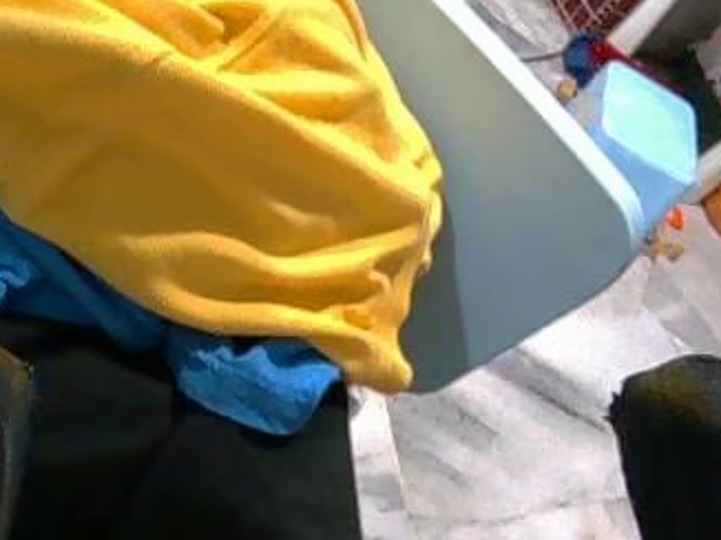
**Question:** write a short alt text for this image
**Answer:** a crumpled yellow cloth and blue fabric by a grey surface, above a marbled floor.

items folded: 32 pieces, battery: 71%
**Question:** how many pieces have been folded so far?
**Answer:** 32 pieces have been folded so far.

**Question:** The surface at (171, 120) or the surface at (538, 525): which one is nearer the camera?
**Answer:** The nearer one is the surface at (171, 120).

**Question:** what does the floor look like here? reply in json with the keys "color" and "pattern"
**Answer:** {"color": "white and grey", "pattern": "marbled"}

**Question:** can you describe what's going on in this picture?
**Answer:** a bright yellow cloth is bunched up over the edge of a grey surface with a pale rim, with some blue fabric poking out beneath it. there are dark shapes along the bottom of the view and a marbled floor below. a light blue container and some clutter sit in the background.

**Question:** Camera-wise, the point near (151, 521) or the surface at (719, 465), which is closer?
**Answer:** The surface at (719, 465), it seems.

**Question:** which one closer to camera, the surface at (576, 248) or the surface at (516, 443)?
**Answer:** The surface at (576, 248).

